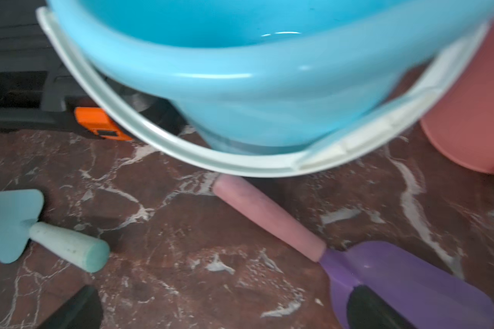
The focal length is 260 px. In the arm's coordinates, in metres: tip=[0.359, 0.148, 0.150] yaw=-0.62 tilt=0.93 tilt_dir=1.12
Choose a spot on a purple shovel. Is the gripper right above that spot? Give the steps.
Purple shovel: pixel (418, 283)
Going straight down, the gripper lands at: (260, 291)
Offset right in the image: about 0.112 m
Offset up in the image: about 0.006 m
Image right, in the arm's axes = (cos(yaw), sin(yaw)) = (cos(-0.62), sin(-0.62)) = (0.814, -0.581)
Image up, in the arm's axes = (-sin(yaw), cos(yaw)) = (0.581, 0.814)
Move = offset right * image right + offset up * image up = 0.112 * (0.814, -0.581) + 0.006 * (0.581, 0.814) = (0.095, -0.060) m
New position = tip + move = (0.359, 0.148) + (0.095, -0.060) = (0.454, 0.088) m
Length of the move = sqrt(0.095^2 + (-0.060)^2) = 0.112 m
Lined up (within 0.02 m)? 0.112 >= 0.02, so no
